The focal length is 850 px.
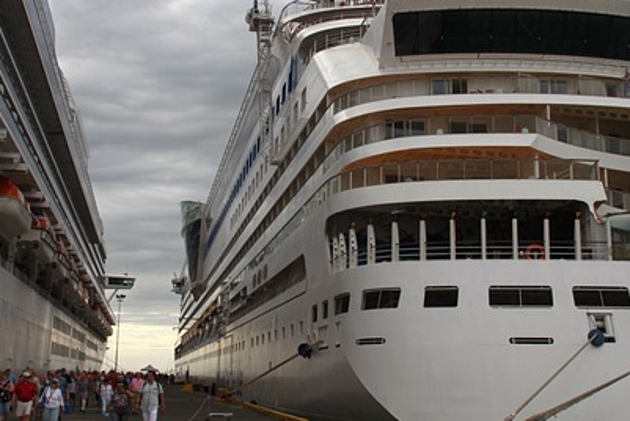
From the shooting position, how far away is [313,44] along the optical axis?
27.1 meters

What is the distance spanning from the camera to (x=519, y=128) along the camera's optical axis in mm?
18382

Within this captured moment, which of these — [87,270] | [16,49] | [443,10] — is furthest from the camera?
[87,270]

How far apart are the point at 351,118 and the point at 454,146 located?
3.19 metres

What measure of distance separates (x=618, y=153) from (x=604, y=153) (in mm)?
534

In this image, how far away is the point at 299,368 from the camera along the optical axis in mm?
21859

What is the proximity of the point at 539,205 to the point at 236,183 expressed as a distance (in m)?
31.3

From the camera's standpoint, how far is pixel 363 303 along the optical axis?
53.6 feet

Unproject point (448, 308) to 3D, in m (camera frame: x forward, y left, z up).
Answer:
(14.91, -2.34, -1.72)

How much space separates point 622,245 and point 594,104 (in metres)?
3.68

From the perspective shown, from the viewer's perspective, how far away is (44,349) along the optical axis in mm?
46113

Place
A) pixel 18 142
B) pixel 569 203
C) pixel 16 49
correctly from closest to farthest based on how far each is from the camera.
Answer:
pixel 569 203
pixel 18 142
pixel 16 49

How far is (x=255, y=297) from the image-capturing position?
34990 millimetres

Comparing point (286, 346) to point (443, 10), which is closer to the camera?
point (443, 10)

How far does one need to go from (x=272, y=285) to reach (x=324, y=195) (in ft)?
35.8

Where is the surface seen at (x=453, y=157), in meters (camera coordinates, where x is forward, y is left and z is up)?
(19.21, -3.14, 1.20)

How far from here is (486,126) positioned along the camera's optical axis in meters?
19.7

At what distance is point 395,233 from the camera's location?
1672 centimetres

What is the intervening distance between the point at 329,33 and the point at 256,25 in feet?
36.0

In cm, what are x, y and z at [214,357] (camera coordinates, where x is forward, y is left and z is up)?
(5232, 614, -897)

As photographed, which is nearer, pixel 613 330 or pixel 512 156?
pixel 613 330

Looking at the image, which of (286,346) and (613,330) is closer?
(613,330)

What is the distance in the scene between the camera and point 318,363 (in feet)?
63.5
